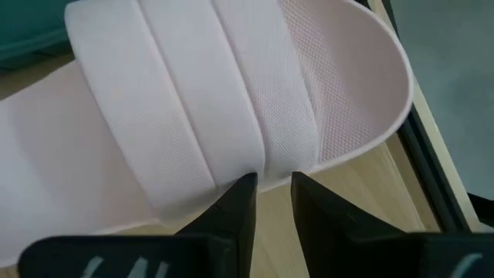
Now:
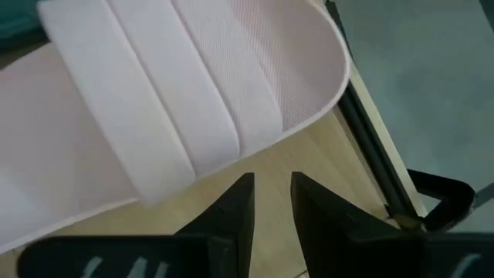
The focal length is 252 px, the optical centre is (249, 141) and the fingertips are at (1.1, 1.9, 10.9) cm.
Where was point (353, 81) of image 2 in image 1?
[416, 105]
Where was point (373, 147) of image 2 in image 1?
[435, 180]
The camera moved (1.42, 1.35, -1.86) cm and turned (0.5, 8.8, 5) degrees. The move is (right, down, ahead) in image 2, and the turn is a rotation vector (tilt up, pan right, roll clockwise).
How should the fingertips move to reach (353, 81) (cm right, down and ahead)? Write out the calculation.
Match in image 1: (416, 105)
Lens distortion: too large to triangulate
Estimated depth ≈ 31.7 cm
Right of the camera = (x - centre x) × depth / focal length = (353 - 249) × 31.7 / 252 = 13.1 cm
Down from the camera = (y - centre y) × depth / focal length = (81 - 141) × 31.7 / 252 = -7.5 cm
From the fingertips = (right, down, depth) - fingertips = (13.1, -7.5, 31.7) - (1.1, 1.9, 10.9) = (12.0, -9.4, 20.8) cm
Between the fingers? no
